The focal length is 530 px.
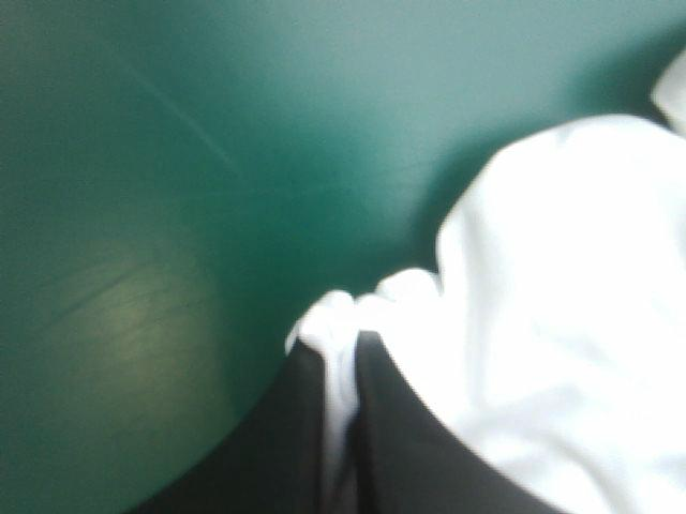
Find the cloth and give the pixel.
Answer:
(557, 311)

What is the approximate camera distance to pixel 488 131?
0.552 feet

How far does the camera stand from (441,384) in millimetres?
151

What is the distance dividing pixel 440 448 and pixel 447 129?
115mm

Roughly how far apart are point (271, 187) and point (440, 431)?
0.110 m

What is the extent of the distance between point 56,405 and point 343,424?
0.132 m

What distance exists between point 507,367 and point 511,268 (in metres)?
0.029

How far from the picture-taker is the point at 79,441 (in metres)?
0.188

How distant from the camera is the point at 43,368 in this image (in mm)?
186

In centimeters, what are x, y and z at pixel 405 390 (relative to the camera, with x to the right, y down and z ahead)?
(1.1, 2.7, 9.0)

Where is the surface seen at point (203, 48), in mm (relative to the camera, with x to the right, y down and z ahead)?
(-41, -56, 163)

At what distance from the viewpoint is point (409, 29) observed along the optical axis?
0.530ft

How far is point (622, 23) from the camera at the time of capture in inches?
6.32

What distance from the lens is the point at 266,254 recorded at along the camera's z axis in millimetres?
177

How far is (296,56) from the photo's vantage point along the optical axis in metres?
0.163
